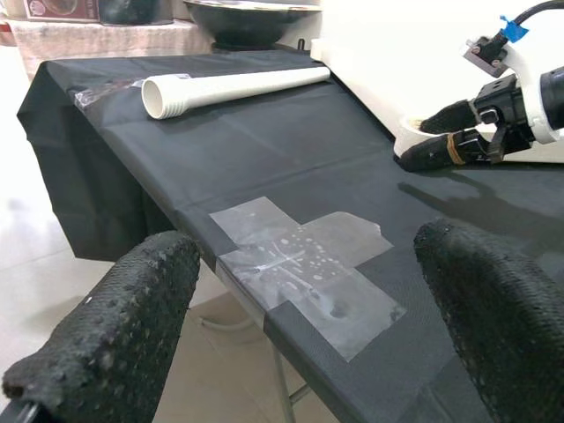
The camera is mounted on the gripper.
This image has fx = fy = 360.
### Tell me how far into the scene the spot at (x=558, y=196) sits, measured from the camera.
41.1 centimetres

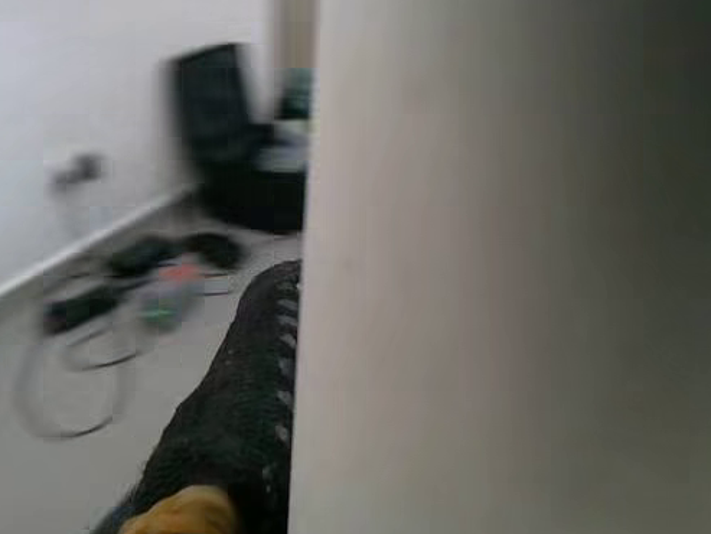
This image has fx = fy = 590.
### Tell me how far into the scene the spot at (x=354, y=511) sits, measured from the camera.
6.3 centimetres

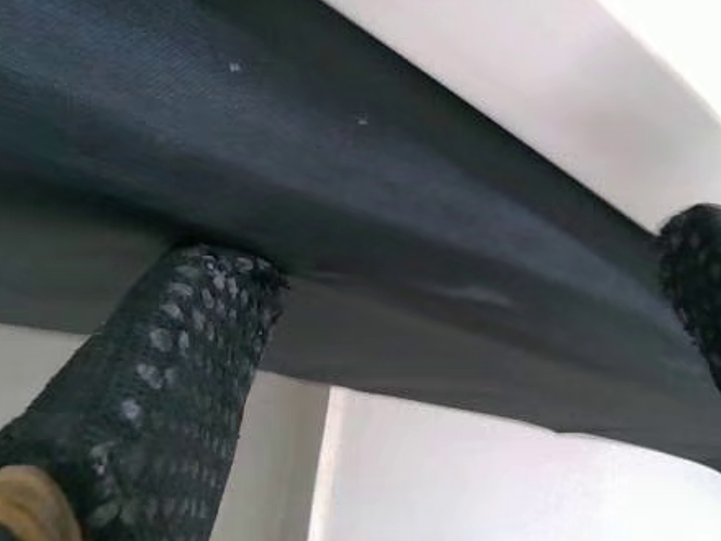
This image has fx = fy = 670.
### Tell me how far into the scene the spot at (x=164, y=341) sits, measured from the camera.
7.1 centimetres

